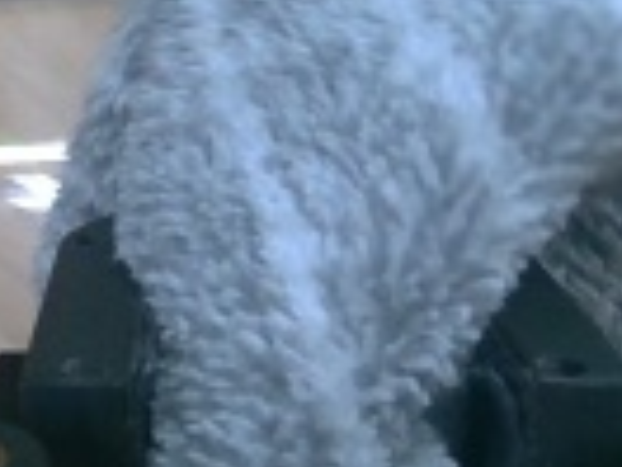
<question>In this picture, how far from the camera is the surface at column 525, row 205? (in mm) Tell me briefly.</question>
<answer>Looking through the camera, the surface at column 525, row 205 is about 87 mm away.</answer>
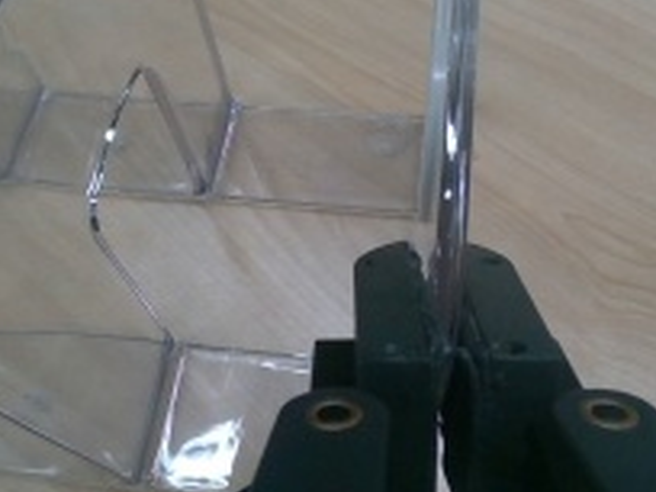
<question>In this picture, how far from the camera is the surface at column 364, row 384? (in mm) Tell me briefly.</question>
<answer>Looking through the camera, the surface at column 364, row 384 is about 77 mm away.</answer>
